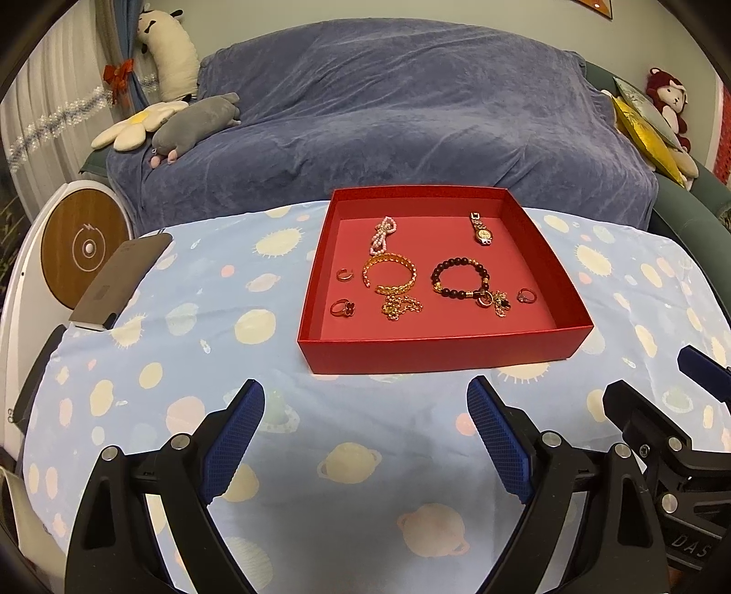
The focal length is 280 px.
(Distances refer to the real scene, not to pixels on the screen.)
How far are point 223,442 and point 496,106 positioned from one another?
1.27 m

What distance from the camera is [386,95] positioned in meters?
0.88

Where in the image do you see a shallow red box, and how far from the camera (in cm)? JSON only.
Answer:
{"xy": [439, 354], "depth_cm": 20.4}

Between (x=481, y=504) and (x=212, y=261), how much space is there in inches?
16.01

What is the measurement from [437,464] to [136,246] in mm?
561

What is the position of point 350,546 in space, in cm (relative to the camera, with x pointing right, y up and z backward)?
(-1.1, -16.1, -14.0)

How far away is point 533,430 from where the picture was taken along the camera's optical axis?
73mm

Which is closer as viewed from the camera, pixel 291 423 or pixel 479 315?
pixel 291 423

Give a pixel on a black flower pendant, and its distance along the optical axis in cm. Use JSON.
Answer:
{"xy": [500, 304], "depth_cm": 26.2}

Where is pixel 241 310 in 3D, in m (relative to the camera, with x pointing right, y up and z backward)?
(-0.135, -0.003, -0.285)

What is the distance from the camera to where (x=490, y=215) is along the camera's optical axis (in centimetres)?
36.6

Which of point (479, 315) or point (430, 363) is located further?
point (479, 315)

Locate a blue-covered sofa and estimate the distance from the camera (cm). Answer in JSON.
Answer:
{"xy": [379, 119], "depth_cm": 76.6}

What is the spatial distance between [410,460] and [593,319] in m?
0.25

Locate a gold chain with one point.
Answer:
[402,306]

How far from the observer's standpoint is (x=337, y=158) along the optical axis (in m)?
0.74

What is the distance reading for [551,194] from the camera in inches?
28.18

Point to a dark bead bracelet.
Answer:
[459, 277]

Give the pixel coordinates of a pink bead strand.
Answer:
(383, 236)

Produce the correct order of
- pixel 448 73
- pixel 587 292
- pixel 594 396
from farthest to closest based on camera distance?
pixel 448 73
pixel 587 292
pixel 594 396

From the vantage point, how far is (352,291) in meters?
0.29

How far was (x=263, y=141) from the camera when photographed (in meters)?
0.75

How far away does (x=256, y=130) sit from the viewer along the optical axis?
2.736ft
